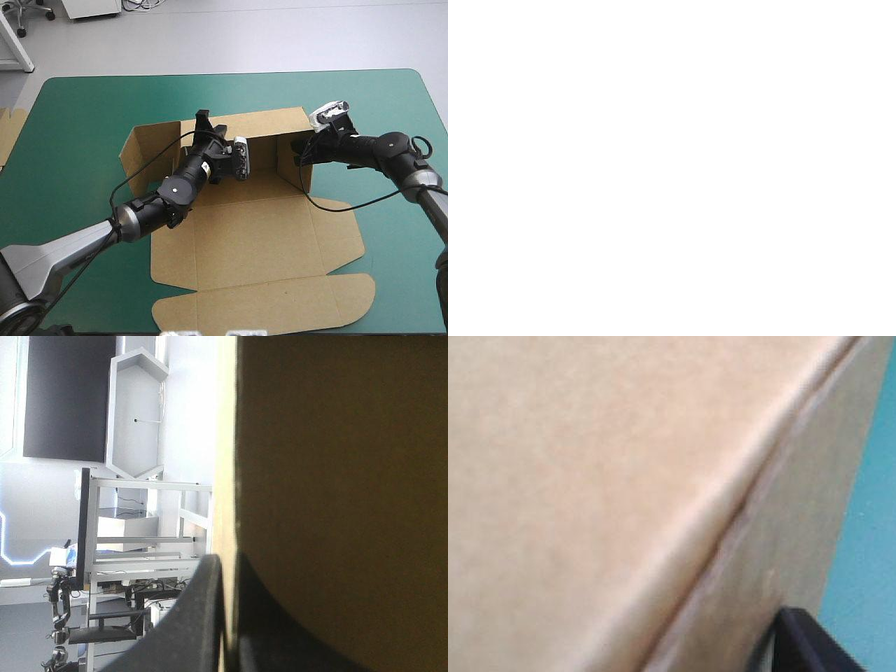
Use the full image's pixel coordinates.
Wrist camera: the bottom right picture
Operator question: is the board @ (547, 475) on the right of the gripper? No.
